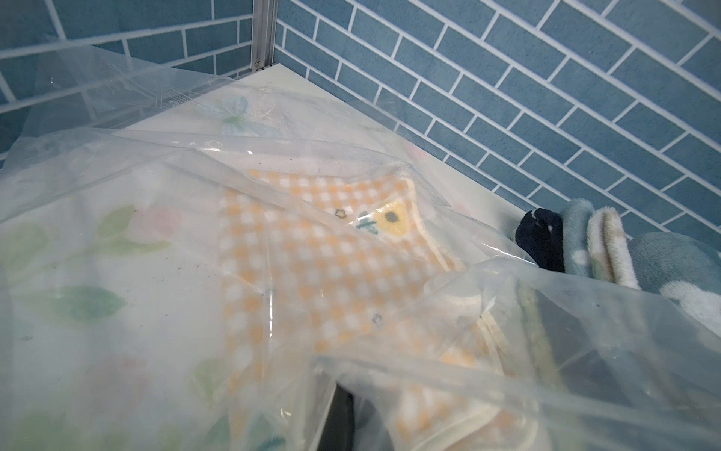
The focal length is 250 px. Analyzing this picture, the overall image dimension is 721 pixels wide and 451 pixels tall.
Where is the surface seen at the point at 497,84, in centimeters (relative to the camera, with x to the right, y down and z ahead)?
(24.4, -24.6, 42.5)

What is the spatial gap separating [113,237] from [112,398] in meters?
0.12

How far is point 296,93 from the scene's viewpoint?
46.4 cm

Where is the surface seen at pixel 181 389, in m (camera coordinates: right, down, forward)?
(-0.116, 0.095, 0.171)

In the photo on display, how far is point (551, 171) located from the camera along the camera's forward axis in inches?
18.79

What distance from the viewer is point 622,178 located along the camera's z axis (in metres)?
0.45

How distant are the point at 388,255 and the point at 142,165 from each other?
0.869 feet

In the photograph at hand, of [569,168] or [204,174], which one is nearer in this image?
[204,174]

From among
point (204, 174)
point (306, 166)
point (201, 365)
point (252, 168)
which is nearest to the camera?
point (201, 365)

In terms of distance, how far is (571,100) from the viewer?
0.41 meters

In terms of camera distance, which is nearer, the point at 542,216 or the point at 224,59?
the point at 542,216

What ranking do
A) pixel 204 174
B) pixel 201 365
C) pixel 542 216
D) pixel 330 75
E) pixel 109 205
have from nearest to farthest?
pixel 201 365 → pixel 109 205 → pixel 204 174 → pixel 542 216 → pixel 330 75

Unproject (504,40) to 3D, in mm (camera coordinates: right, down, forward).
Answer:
(234, -289, 389)

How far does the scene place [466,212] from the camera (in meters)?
0.43

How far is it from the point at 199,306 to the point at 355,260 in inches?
5.42

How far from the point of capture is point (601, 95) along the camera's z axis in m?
0.39

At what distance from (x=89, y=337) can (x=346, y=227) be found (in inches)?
8.34

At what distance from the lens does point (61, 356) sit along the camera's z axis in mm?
158

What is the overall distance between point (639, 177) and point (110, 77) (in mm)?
796

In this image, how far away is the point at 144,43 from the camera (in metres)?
0.32

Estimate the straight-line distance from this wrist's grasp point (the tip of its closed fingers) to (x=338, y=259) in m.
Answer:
0.16

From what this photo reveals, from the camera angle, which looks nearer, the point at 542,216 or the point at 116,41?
the point at 116,41

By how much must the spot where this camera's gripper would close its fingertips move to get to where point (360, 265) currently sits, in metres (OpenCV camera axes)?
(0.007, -0.027, 0.156)

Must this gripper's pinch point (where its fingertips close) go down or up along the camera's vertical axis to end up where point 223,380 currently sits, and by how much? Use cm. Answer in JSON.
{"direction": "down", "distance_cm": 4.4}

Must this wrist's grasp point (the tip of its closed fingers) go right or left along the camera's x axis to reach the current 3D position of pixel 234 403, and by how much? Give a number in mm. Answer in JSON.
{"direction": "left", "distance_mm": 83}

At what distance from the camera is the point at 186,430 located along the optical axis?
0.16 metres

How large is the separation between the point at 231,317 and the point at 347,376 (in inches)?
5.79
